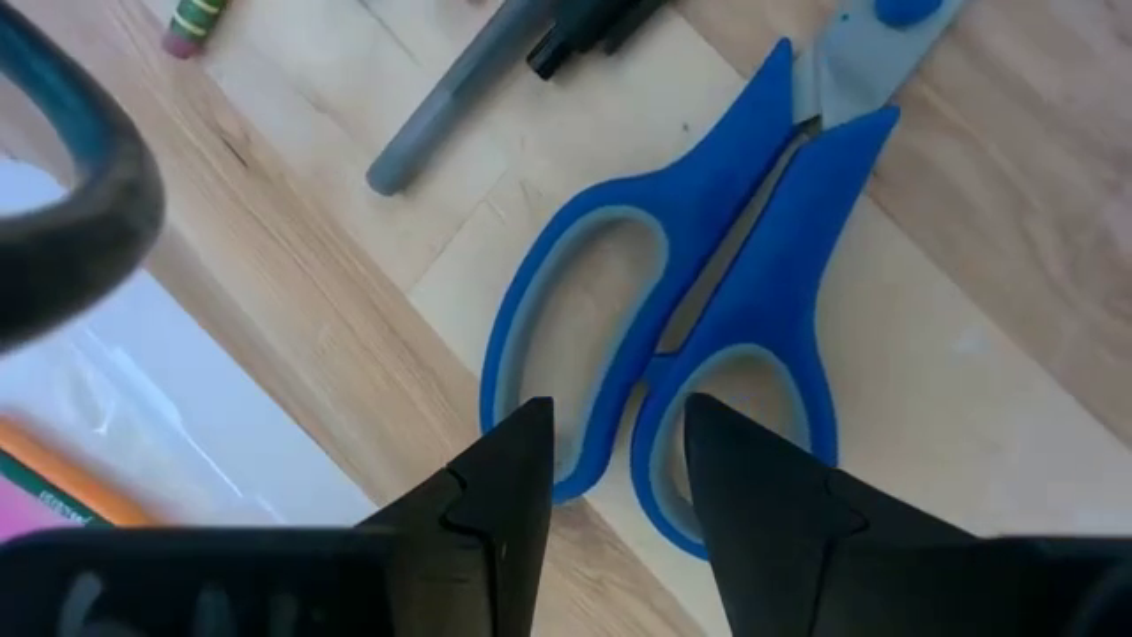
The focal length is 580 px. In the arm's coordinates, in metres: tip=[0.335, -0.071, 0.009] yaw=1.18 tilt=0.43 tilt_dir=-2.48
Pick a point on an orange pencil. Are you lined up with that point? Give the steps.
Orange pencil: pixel (38, 457)
Where the gripper would land: (634, 413)
Gap right in the picture ≈ -0.208 m
Gap up in the picture ≈ -0.037 m
Picture right, in the arm's axes = (cos(yaw), sin(yaw)) = (cos(1.18), sin(1.18)) = (0.381, 0.925)
Picture up, in the arm's axes = (-sin(yaw), cos(yaw)) = (-0.925, 0.381)
Move = gap right × picture right + gap up × picture up = -0.208 × (0.381, 0.925) + (-0.037) × (-0.925, 0.381) = (-0.045, -0.206) m
Goal = tip + move = (0.335, -0.071) + (-0.045, -0.206) = (0.290, -0.277) m
Length of the move = √((-0.045)² + (-0.206)²) = 0.211 m
Lined up (within 0.02 m)? 0.211 ≥ 0.02, so no
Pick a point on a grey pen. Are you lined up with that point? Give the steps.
Grey pen: pixel (437, 121)
Where the gripper would land: (634, 413)
Gap right in the picture ≈ -0.046 m
Gap up in the picture ≈ 0.061 m
Picture right, in the arm's axes = (cos(yaw), sin(yaw)) = (cos(1.18), sin(1.18)) = (0.381, 0.925)
Picture up, in the arm's axes = (-sin(yaw), cos(yaw)) = (-0.925, 0.381)
Move = gap right × picture right + gap up × picture up = -0.046 × (0.381, 0.925) + 0.061 × (-0.925, 0.381) = (-0.074, -0.019) m
Goal = tip + move = (0.335, -0.071) + (-0.074, -0.019) = (0.261, -0.090) m
Length of the move = √((-0.074)² + (-0.019)²) = 0.076 m
Lined up (within 0.02 m)? 0.076 ≥ 0.02, so no
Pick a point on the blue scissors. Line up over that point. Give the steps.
Blue scissors: pixel (832, 87)
Where the gripper would land: (634, 413)
Gap right in the picture ≈ 0.034 m
Gap up in the picture ≈ 0.061 m
Picture right, in the arm's axes = (cos(yaw), sin(yaw)) = (cos(1.18), sin(1.18)) = (0.381, 0.925)
Picture up, in the arm's axes = (-sin(yaw), cos(yaw)) = (-0.925, 0.381)
Move = gap right × picture right + gap up × picture up = 0.034 × (0.381, 0.925) + 0.061 × (-0.925, 0.381) = (-0.043, 0.055) m
Goal = tip + move = (0.335, -0.071) + (-0.043, 0.055) = (0.292, -0.016) m
Length of the move = √((-0.043)² + 0.055²) = 0.070 m
Lined up to begin with (within 0.02 m)? 0.070 ≥ 0.02, so no
